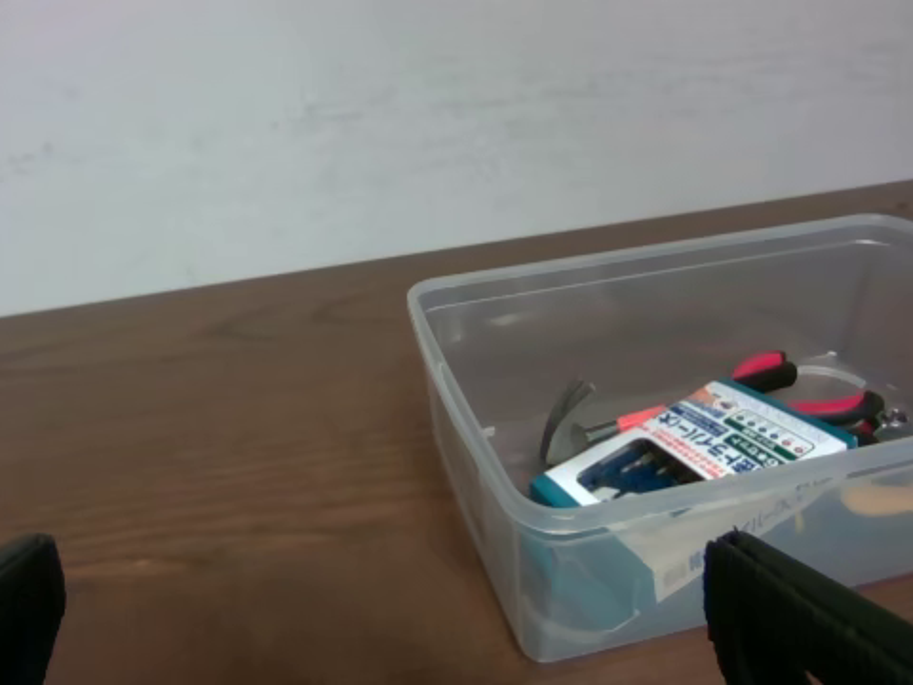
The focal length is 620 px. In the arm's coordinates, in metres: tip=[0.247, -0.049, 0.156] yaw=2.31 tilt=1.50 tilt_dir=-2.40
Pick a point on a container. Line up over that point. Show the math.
Container: pixel (866, 293)
Where the gripper would land: below the image
Gap right in the image ~ 0.282 m
Gap up in the image ~ 0.281 m
Image right, in the arm's axes = (cos(yaw), sin(yaw)) = (cos(2.31), sin(2.31)) = (-0.674, 0.739)
Image up, in the arm's axes = (-sin(yaw), cos(yaw)) = (-0.739, -0.674)
Move = gap right * image right + gap up * image up = 0.282 * (-0.674, 0.739) + 0.281 * (-0.739, -0.674) = (-0.398, 0.019) m
Target = tip + move = (0.247, -0.049) + (-0.398, 0.019) = (-0.151, -0.030) m
Length of the move = sqrt((-0.398)**2 + 0.019**2) = 0.398 m
Lined up already (within 0.02 m)? 0.398 >= 0.02, so no
